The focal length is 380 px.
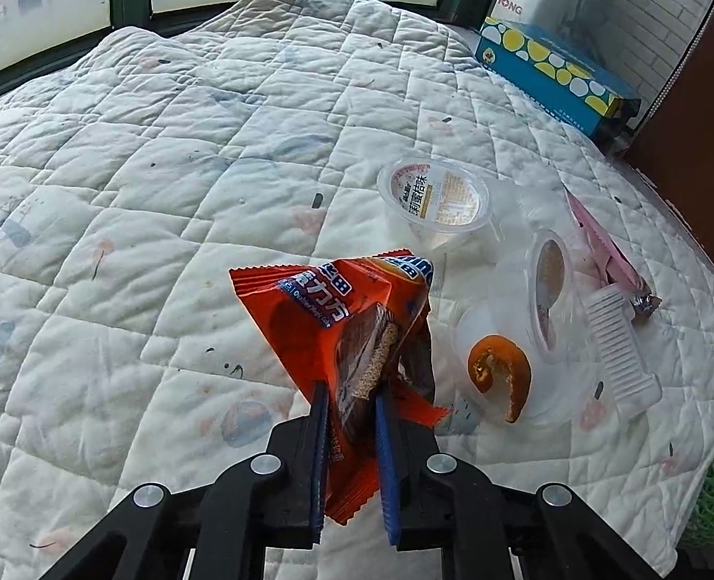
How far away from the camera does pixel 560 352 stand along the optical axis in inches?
8.20

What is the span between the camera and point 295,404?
16.4 cm

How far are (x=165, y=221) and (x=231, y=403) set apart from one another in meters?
0.118

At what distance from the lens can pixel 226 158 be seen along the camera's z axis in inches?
9.57

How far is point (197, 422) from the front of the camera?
148mm

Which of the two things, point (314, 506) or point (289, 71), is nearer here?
point (314, 506)

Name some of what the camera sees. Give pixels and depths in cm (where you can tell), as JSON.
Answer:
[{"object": "clear tipped cup", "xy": [548, 298]}, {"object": "lidded jelly cup", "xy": [434, 199], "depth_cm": 22.4}, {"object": "orange peel", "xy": [500, 371], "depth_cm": 16.3}, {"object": "pink wrapper", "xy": [603, 254]}, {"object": "orange snack wrapper", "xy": [348, 310], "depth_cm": 12.5}]

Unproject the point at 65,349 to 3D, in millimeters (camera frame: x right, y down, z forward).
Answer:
(-145, 29, 147)

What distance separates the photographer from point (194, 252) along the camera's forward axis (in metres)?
0.195

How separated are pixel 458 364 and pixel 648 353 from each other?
6.92 inches

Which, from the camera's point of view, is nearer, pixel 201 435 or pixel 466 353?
pixel 201 435

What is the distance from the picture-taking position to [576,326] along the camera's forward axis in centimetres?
22.5

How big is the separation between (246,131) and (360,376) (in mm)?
228

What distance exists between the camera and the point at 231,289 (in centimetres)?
18.7

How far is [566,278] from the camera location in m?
0.197

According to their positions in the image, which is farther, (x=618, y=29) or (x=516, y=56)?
(x=618, y=29)

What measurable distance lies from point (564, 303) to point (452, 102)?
260 mm

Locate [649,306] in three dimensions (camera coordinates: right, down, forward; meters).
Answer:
(0.232, 0.011, 0.236)
